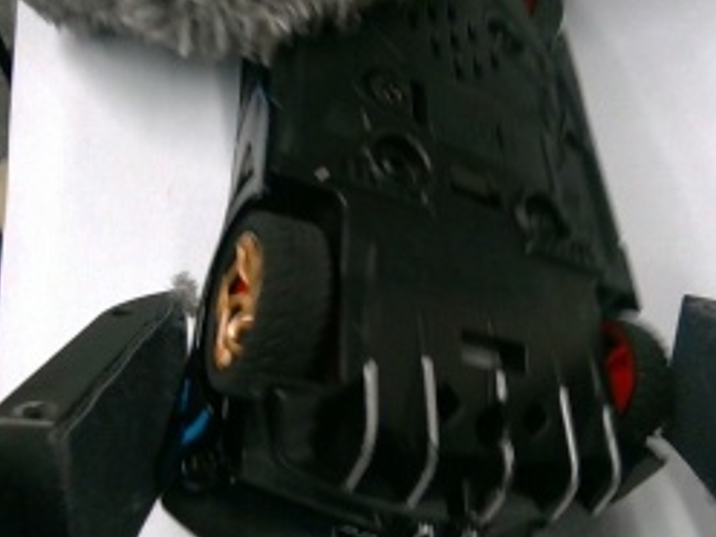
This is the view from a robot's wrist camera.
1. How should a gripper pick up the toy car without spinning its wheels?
Grip it gently by the sides of its body, keeping the fingers off the wheels.
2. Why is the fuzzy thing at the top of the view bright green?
It isn't green; the fuzzy thing at the top is grey.
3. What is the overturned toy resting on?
It is resting on a white surface.
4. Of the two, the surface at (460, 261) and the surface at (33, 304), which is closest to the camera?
The surface at (460, 261).
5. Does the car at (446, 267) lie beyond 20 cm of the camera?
No.
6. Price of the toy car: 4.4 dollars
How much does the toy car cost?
The toy car costs 4.4 dollars.
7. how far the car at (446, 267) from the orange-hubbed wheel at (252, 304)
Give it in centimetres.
2.4 cm.
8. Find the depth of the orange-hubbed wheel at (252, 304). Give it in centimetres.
6.1 cm.
